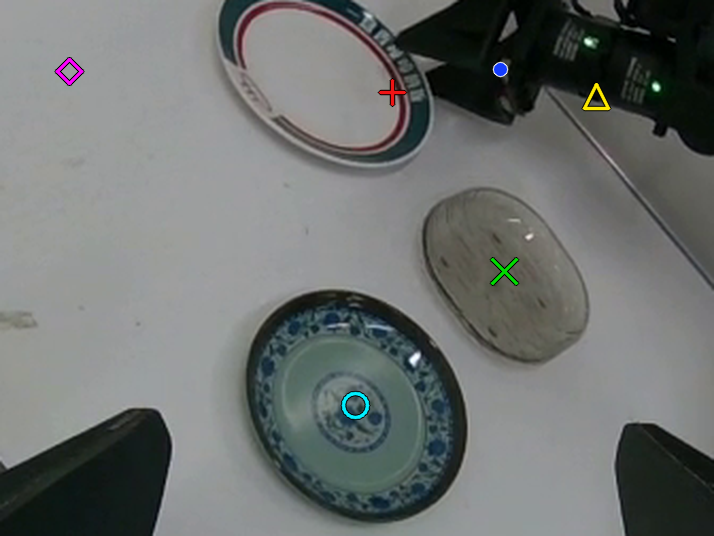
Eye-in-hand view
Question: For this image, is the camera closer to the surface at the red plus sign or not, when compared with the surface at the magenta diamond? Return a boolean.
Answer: False

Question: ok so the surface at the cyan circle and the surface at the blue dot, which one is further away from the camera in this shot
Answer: The surface at the blue dot

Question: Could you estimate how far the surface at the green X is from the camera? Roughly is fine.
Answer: About 0.65 metres

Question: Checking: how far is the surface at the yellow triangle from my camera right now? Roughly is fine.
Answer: About 0.62 metres

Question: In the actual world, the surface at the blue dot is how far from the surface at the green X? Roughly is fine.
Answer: About 0.15 metres

